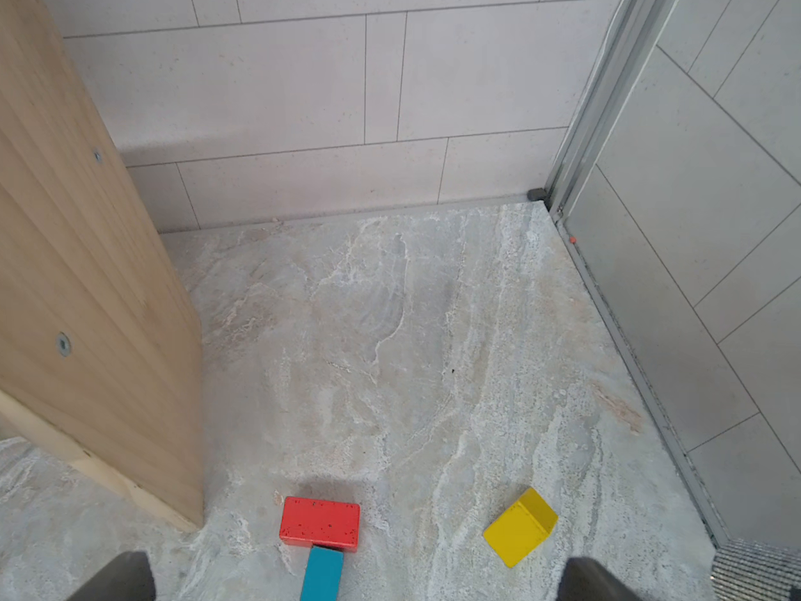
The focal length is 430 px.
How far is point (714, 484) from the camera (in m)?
0.375
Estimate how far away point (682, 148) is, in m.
0.392
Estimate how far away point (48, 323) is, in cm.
18.5
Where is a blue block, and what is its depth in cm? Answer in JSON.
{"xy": [318, 597], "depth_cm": 30.1}
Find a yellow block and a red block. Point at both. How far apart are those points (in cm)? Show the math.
Yellow block: at (523, 527), depth ≈ 32.5 cm
Red block: at (318, 522), depth ≈ 32.3 cm
Difference in the image plane ≈ 15.5 cm
Depth difference = 32.5 - 32.3 = 0.2 cm
Distance = √(difference in the image plane² + depth difference²) = √(15.5² + 0.2²) = 15.5 cm
